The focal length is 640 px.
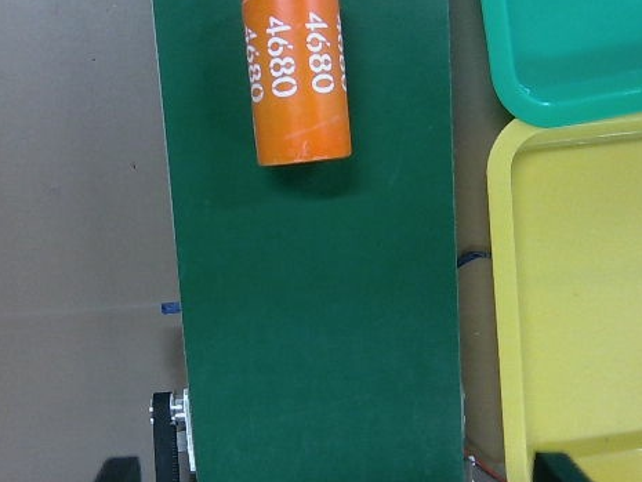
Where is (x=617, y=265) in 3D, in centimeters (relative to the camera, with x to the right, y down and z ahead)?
(19.5, 1.6, 42.9)

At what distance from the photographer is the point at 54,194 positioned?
1.267 feet

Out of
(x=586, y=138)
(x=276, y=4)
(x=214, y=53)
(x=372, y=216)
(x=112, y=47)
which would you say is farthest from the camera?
(x=586, y=138)

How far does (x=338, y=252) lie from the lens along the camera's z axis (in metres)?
0.337

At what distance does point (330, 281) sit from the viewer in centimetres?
33.9

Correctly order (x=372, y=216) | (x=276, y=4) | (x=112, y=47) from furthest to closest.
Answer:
(x=112, y=47) → (x=372, y=216) → (x=276, y=4)

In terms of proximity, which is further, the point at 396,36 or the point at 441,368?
the point at 441,368

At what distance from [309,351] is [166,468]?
0.110 meters

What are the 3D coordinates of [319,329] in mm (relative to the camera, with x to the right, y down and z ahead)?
(-1, 47, 342)

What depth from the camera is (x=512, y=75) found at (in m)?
0.374

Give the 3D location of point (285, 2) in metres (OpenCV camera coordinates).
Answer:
(-0.016, -0.105, 0.278)

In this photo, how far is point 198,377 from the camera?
13.32 inches

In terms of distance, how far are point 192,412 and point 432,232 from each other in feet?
0.526

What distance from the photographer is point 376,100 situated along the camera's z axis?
12.88 inches

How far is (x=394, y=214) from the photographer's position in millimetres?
337

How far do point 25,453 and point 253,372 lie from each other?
184 mm

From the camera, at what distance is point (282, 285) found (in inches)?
13.24

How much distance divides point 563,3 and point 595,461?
30.3 centimetres

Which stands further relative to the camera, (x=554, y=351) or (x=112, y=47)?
(x=554, y=351)

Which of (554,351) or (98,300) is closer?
(98,300)

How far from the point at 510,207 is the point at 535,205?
37mm

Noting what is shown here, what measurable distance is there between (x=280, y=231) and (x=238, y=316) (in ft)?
0.167

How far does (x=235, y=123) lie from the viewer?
12.61 inches
